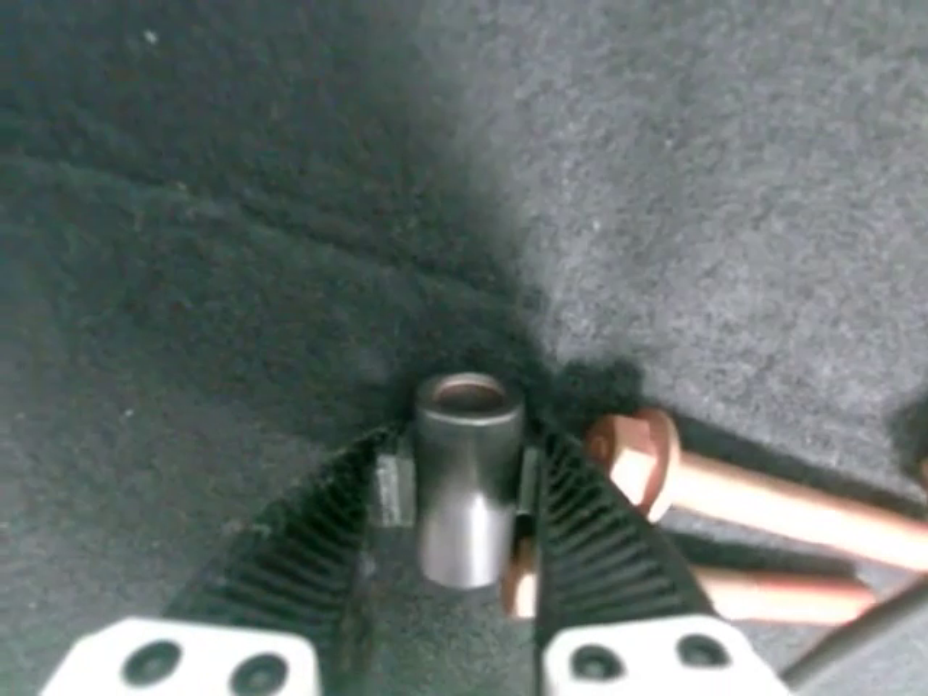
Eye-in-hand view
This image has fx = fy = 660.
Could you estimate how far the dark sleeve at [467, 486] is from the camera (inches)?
That's 4.7 inches.
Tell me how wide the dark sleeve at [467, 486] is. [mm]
I'd estimate 20 millimeters.
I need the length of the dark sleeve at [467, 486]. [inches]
I make the dark sleeve at [467, 486] about 1.7 inches.
